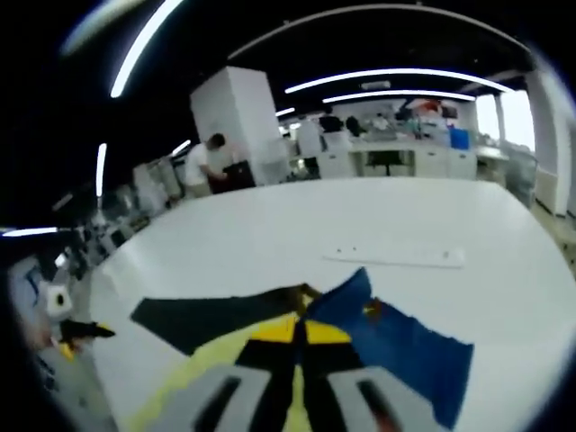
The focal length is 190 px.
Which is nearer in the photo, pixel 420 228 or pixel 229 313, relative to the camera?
pixel 229 313

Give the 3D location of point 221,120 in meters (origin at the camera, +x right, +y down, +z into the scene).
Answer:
(-1.137, -1.729, 2.336)

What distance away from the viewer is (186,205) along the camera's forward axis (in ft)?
4.62

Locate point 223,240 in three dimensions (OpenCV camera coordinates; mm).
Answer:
(-240, 24, 592)

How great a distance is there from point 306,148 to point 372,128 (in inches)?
154.44

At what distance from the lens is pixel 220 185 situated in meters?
2.31

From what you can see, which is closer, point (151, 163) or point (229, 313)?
point (229, 313)

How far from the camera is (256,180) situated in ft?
8.63

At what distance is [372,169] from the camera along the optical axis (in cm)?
289.5

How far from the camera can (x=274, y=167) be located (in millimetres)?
2905

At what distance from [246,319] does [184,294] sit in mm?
203

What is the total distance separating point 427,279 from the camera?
26.4cm

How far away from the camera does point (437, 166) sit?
1.56 m

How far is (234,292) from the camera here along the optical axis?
1.174 feet

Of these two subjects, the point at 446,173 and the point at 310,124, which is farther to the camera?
the point at 310,124

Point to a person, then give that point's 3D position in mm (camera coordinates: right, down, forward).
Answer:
[201, 166], at (-1169, -818, 2003)

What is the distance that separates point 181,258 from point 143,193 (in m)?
5.40

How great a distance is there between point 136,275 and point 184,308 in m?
0.41
